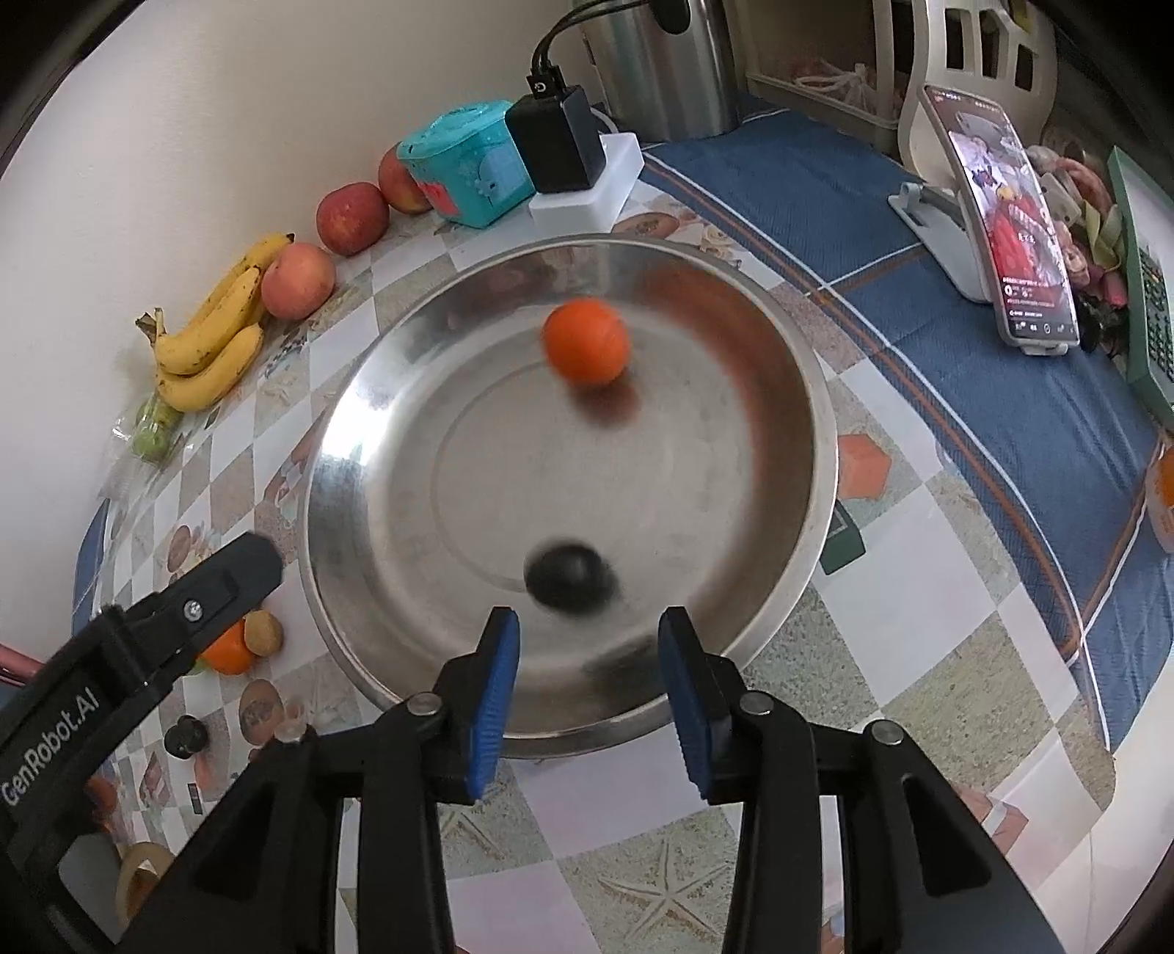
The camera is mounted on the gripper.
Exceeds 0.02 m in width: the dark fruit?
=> Yep
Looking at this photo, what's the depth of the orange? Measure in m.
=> 0.175
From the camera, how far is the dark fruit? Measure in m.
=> 0.175
